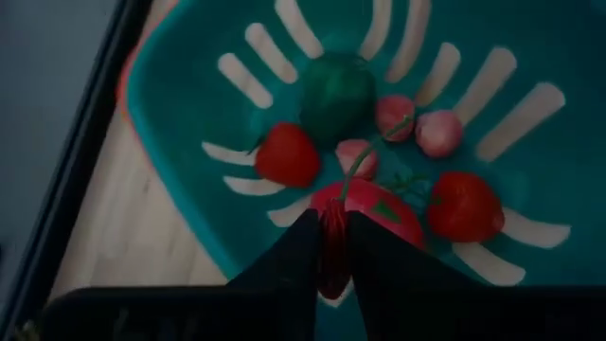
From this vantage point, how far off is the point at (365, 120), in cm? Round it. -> Roughly 21 centimetres.
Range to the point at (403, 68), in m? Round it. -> 0.21 metres or so.
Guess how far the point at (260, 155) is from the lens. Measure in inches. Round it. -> Its depth is about 8 inches.
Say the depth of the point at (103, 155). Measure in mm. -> About 274 millimetres.
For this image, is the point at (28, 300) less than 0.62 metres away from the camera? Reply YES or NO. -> YES.
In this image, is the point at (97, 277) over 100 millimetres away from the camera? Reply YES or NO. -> YES.
